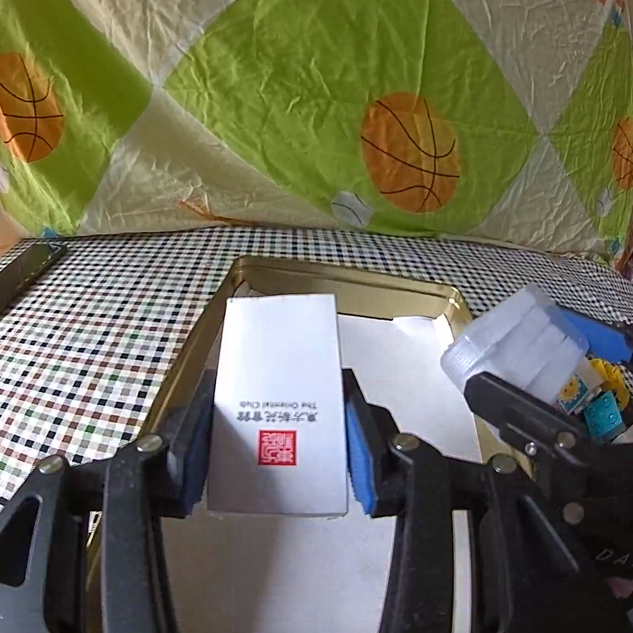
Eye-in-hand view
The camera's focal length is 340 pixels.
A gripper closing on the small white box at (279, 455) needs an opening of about 3.9 centimeters.
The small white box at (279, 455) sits 8.7 centimeters from the camera.
